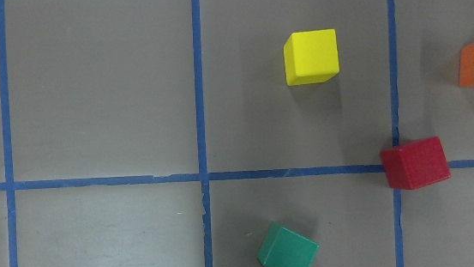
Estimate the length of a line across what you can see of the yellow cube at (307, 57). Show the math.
True size ≈ 5.8 cm
Edge pixels: (285, 60), (337, 54)
Size in pixels = √((337 - 285)² + (60 - 54)²) = 52 px
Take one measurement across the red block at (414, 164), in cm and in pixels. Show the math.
True size ≈ 5.0 cm
Edge pixels: (409, 143), (421, 186)
Size in pixels = √((421 - 409)² + (186 - 143)²) = 45 px
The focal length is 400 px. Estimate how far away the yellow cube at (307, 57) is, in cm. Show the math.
Distance = focal length × true size / size in pixels = 400 × 5.8 / 52 = 44.6 cm
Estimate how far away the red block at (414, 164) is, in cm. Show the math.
Distance = focal length × true size / size in pixels = 400 × 5.0 / 45 = 44.4 cm
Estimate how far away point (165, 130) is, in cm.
49.2
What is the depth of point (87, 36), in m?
0.489
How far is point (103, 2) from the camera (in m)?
0.489
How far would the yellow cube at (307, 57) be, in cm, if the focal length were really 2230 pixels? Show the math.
Distance = focal length × true size / size in pixels = 2230 × 5.8 / 52 = 248.7 cm
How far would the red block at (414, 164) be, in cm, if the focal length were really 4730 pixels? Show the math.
Distance = focal length × true size / size in pixels = 4730 × 5.0 / 45 = 525.6 cm
